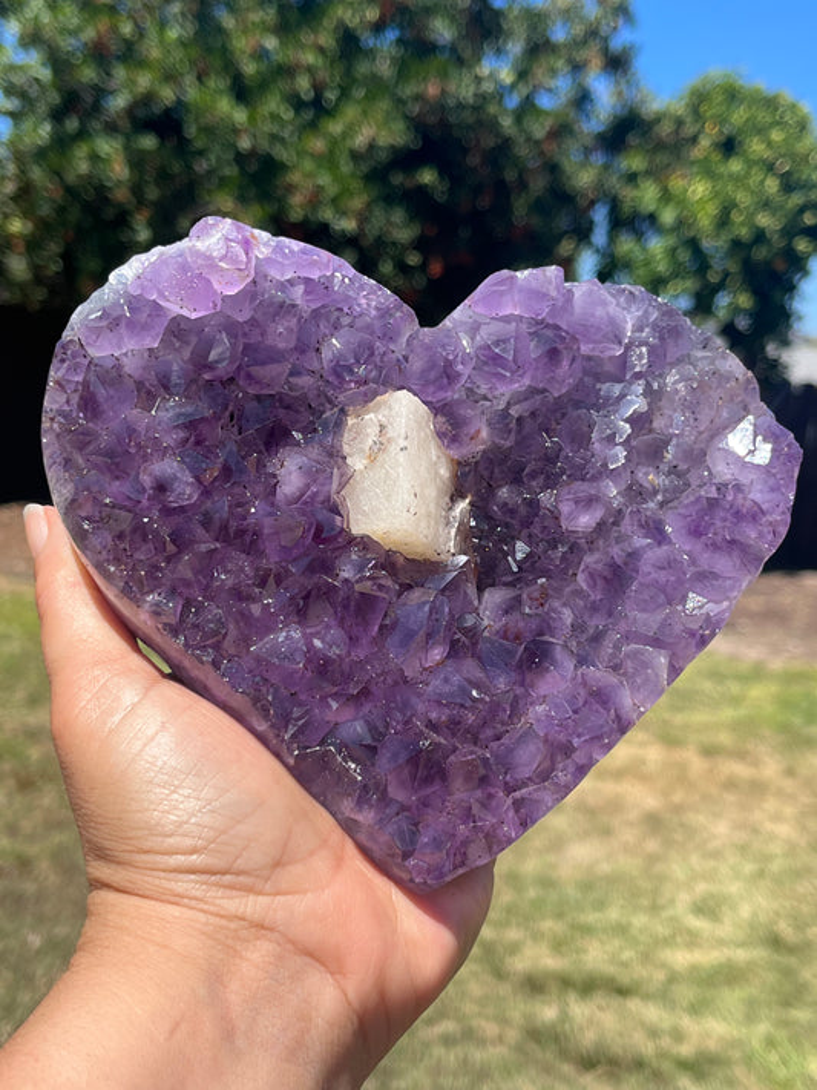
Across, is the amethyst heart at (368, 623) bigger than 210 millimetres? Return a boolean. Answer: false
the depth at the amethyst heart at (368, 623) in millimeters? No need to be exact. Spell it out. Answer: two hundred ninety-nine millimetres
How wide is the white calcite formation at (402, 480), so I know how far to open the claw in millimeters? No need to be exact. Spell it out. Answer: twenty-three millimetres
